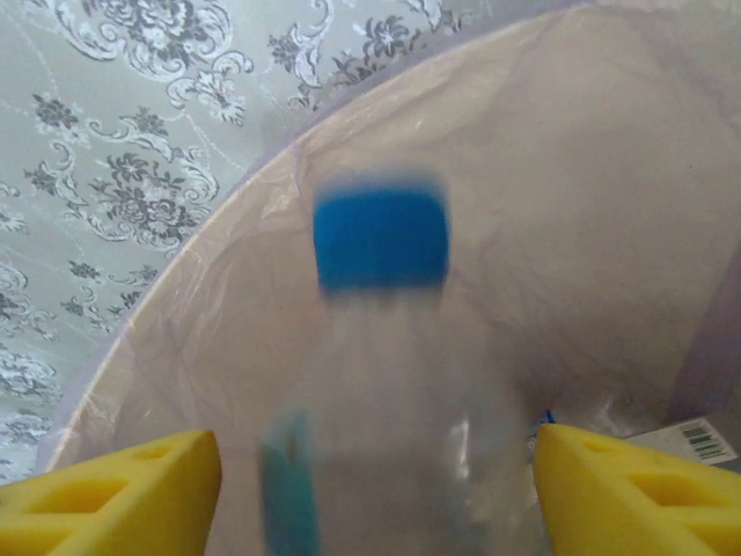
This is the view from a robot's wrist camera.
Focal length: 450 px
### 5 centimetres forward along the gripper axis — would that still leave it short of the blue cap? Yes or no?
yes

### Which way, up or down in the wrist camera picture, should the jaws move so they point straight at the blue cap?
up

